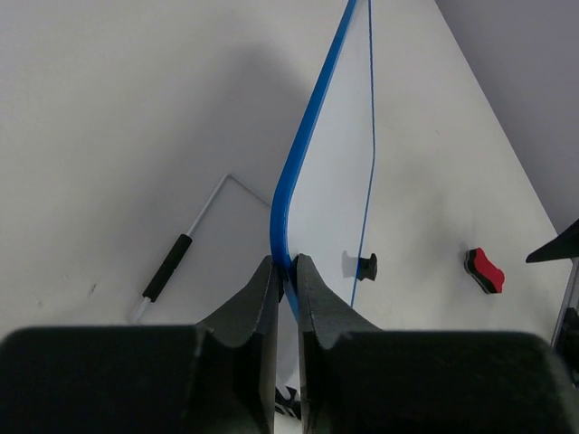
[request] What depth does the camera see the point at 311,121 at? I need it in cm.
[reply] 15.9
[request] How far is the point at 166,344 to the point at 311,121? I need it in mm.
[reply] 140
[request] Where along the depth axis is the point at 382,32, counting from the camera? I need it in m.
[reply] 0.578
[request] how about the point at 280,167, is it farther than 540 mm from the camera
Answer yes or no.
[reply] No
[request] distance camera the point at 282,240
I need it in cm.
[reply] 13.1
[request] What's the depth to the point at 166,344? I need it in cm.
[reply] 3.2
